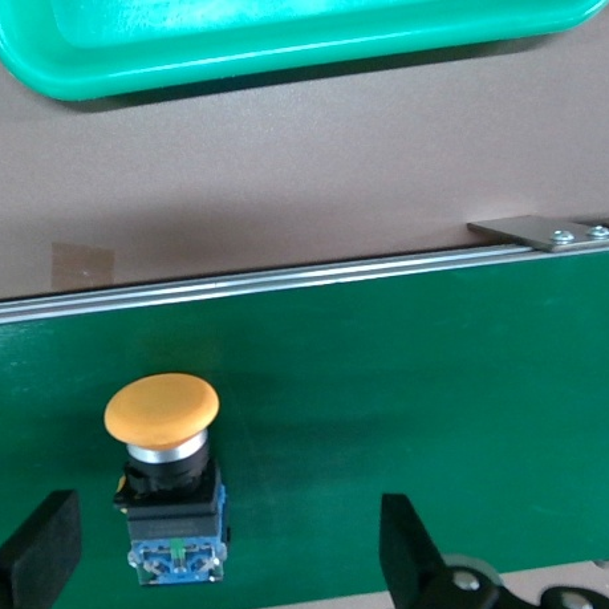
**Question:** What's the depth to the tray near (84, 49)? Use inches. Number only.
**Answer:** 8.4

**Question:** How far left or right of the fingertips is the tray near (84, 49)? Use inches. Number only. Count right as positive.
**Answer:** -2.6

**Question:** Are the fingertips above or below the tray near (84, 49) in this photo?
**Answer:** below

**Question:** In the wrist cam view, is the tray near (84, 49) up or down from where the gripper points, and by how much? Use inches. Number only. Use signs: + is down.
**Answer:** -6.5

